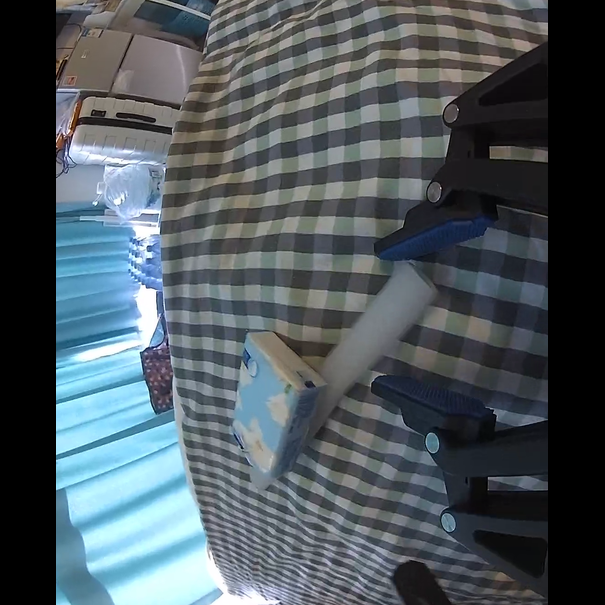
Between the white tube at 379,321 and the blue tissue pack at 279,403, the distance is 6 centimetres.
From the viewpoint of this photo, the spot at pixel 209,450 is 21 centimetres away.
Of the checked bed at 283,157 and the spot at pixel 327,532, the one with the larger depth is the spot at pixel 327,532.
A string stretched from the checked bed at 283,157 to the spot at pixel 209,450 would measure 23 centimetres.
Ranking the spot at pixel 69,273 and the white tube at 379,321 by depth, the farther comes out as the spot at pixel 69,273.
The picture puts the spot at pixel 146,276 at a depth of 121 centimetres.
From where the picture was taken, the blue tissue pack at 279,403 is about 13 centimetres away.
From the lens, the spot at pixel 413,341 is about 12 centimetres away.
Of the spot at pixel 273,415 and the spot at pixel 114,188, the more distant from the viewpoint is the spot at pixel 114,188.
